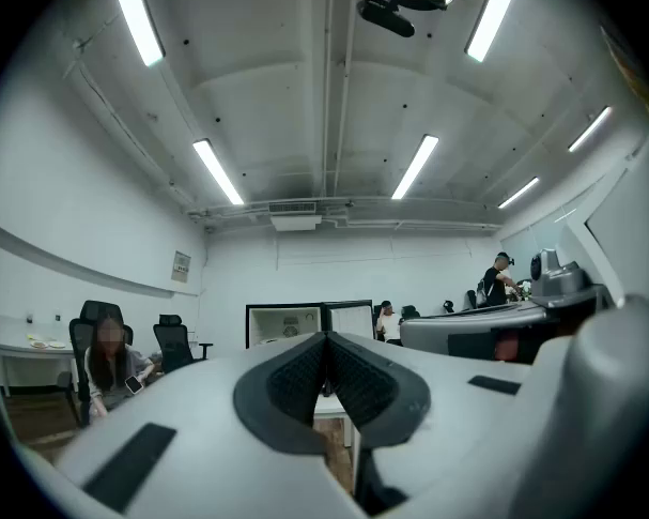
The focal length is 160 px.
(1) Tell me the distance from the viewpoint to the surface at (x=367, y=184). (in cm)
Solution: ~310.4 cm
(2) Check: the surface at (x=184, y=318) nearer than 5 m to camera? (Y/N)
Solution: Y
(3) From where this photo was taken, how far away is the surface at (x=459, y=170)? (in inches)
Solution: ~103.4 in
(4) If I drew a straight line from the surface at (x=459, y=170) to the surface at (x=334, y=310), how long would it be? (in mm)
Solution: ~4065 mm
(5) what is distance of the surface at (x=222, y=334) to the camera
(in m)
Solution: ~2.728 m
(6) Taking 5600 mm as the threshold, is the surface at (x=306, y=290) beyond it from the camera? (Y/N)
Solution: N
